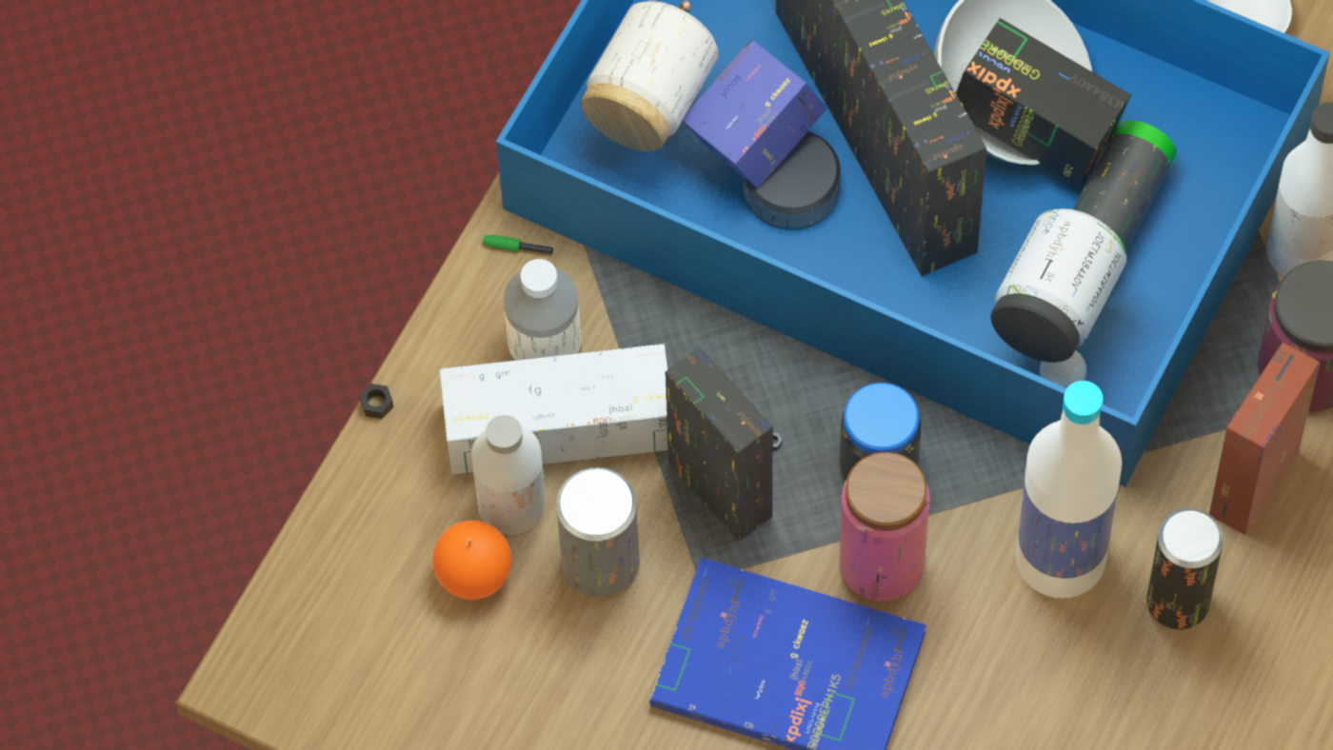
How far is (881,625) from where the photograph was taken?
385.8 cm

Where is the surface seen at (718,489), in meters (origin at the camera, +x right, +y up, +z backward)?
(0.043, -0.096, -3.868)

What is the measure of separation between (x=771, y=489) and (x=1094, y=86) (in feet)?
1.502

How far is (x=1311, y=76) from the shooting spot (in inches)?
156.25

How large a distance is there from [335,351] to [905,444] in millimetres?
1096

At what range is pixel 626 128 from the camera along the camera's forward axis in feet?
13.047

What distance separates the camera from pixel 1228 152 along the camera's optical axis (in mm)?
4071

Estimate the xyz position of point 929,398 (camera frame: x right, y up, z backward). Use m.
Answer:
(0.226, -0.020, -3.967)

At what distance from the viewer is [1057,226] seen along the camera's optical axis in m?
3.895

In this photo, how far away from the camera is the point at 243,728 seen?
384.4 centimetres

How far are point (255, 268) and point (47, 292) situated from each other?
8.61 inches

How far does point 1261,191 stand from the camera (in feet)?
12.931

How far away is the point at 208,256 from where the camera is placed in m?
4.853

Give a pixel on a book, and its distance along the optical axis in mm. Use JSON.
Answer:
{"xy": [785, 662], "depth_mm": 3845}

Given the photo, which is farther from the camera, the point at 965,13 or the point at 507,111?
the point at 507,111

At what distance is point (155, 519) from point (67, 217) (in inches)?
14.51

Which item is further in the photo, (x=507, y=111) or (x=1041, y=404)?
(x=507, y=111)
